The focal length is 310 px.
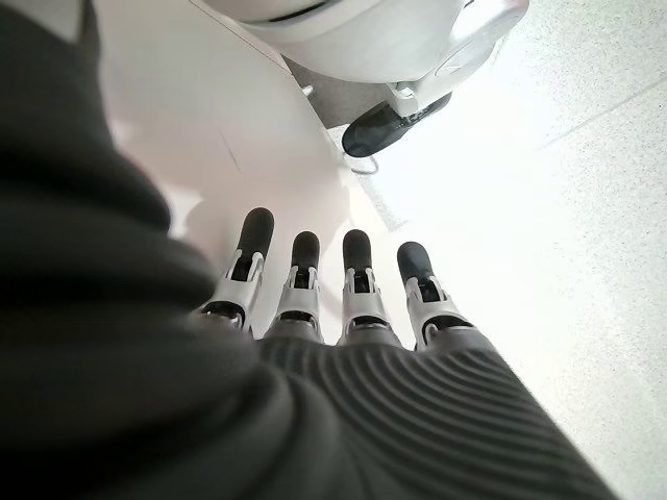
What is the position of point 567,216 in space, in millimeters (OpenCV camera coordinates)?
(394, -55, 470)

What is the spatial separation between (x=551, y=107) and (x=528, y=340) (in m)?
0.369

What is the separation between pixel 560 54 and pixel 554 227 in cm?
24.3

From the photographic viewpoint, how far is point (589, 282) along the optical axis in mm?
484

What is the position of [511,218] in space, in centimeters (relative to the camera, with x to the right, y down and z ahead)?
(32.2, -5.4, 49.2)

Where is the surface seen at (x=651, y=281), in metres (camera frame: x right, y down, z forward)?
(0.520, 0.044, 0.459)

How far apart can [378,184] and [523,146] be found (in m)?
0.215

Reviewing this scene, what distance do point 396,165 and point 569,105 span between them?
0.243 meters

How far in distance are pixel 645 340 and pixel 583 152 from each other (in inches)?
12.48

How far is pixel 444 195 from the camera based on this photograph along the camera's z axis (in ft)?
1.669

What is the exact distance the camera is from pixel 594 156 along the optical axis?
0.441m

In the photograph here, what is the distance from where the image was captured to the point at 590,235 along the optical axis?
46.8 centimetres

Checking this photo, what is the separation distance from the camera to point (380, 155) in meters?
0.517

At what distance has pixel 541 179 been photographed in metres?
0.467

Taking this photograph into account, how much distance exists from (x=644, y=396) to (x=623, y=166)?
0.386 metres

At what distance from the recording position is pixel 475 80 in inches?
17.86

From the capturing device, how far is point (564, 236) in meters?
0.478

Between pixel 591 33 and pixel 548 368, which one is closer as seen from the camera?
pixel 591 33

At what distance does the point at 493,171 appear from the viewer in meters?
0.481

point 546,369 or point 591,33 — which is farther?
point 546,369
